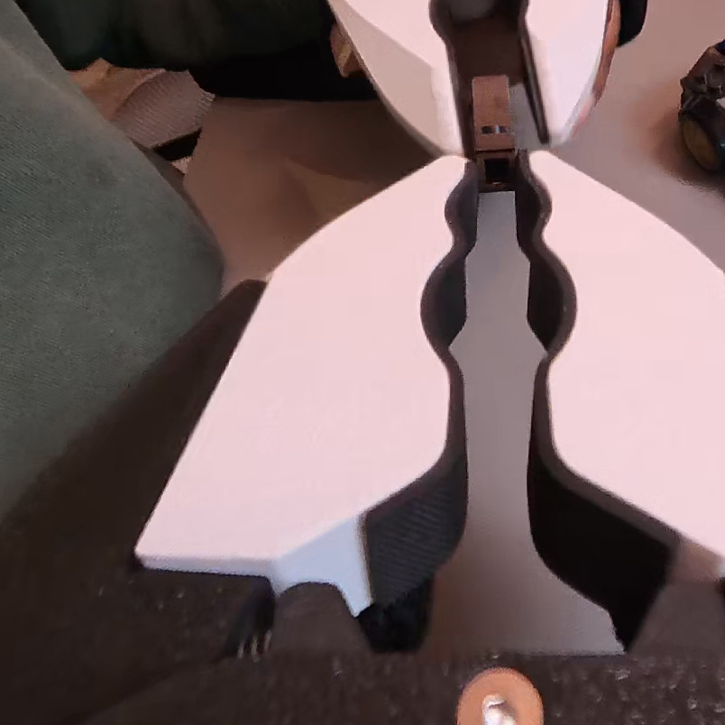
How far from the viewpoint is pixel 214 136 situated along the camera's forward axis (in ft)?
1.23

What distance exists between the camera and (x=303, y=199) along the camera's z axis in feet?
1.04

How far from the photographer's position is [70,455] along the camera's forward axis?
83mm

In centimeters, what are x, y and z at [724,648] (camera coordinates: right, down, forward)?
(2.9, 2.2, 5.9)

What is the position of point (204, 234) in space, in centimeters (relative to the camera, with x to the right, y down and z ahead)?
(-6.2, -5.6, 31.4)

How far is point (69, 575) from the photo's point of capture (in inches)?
2.88

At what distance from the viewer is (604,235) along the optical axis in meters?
0.10

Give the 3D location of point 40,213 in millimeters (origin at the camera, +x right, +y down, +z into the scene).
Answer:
(-99, -51, 249)

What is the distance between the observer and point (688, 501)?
0.222ft

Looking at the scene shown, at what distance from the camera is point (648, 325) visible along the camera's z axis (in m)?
0.08

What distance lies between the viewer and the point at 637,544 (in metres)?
0.07

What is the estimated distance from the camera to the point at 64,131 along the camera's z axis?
26.0 cm
